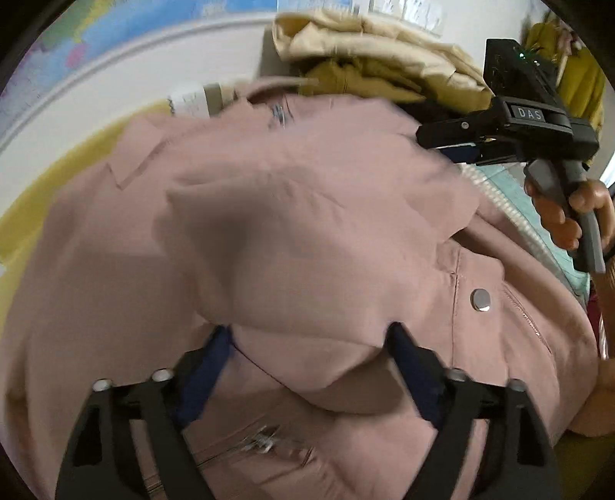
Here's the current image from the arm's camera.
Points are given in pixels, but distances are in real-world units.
dist pixel (188, 432) to pixel (185, 450): 70 millimetres
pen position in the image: Not visible
metal snap (x, y): (481, 299)
